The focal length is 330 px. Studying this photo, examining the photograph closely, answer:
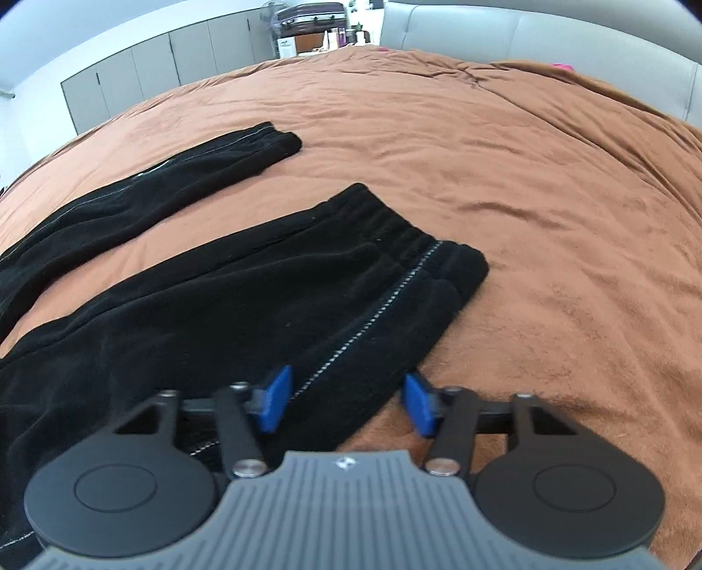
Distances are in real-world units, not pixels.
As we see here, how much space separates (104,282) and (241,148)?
0.789 feet

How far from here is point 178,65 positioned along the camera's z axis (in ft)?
7.252

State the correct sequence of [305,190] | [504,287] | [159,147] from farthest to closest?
[159,147], [305,190], [504,287]

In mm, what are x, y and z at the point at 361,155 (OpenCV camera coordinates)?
(11, -155, 342)

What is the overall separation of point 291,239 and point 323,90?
1.778ft

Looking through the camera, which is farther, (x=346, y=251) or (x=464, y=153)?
(x=464, y=153)

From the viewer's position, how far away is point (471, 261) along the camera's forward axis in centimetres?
18.1

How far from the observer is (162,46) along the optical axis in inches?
79.38

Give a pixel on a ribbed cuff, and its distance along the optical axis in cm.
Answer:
[438,267], 18.0 cm

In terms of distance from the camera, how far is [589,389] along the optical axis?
129 millimetres

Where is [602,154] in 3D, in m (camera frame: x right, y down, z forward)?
(0.351, -0.195, 0.327)

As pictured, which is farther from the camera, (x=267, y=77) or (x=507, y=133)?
(x=267, y=77)

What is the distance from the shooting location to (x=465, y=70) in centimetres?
64.6

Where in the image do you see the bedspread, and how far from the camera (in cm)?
(548, 175), 27.9 cm

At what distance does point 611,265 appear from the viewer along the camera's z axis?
188 mm

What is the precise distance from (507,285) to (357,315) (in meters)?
0.095

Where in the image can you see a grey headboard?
(548, 39)

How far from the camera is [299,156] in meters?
0.362

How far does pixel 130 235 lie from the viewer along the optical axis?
28.5 cm

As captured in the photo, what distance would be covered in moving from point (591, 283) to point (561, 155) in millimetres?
235
